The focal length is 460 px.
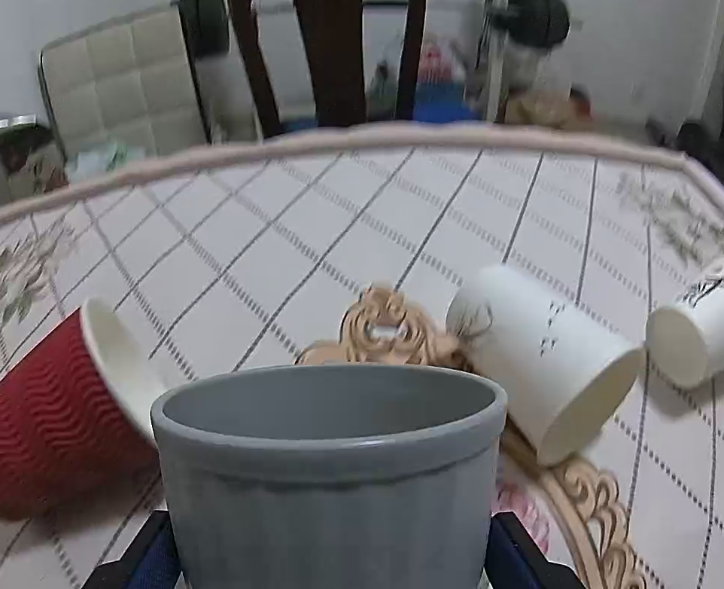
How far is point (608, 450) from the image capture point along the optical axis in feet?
0.70

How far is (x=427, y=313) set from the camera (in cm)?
28.2

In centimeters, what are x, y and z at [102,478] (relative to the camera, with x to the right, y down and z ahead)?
(-11.8, 7.8, 17.4)

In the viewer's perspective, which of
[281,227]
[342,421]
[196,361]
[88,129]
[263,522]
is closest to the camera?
[263,522]

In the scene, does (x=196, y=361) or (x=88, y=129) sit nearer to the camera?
(x=196, y=361)

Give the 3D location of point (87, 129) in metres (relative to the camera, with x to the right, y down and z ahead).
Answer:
(-0.695, -0.473, 1.019)

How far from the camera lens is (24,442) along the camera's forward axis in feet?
0.50

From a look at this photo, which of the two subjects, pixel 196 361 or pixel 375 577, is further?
pixel 196 361

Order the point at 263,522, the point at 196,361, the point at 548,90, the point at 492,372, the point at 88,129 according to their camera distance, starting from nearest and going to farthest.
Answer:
1. the point at 263,522
2. the point at 492,372
3. the point at 196,361
4. the point at 88,129
5. the point at 548,90

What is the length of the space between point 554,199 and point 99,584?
16.11 inches

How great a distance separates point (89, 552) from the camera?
0.571 ft

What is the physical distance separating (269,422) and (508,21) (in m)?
1.99

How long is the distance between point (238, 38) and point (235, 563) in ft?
3.35

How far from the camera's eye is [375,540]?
74mm

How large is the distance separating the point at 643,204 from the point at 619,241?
92 mm

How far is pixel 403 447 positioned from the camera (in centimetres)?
7.6

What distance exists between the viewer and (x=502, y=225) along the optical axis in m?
0.35

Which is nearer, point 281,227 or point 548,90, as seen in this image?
point 281,227

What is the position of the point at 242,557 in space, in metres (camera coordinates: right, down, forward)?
(-0.022, 0.048, 0.075)

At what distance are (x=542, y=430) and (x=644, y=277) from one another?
21.1 cm

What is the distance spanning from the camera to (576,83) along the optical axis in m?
2.14

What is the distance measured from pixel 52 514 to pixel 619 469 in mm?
307

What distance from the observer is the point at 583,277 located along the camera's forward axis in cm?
31.0
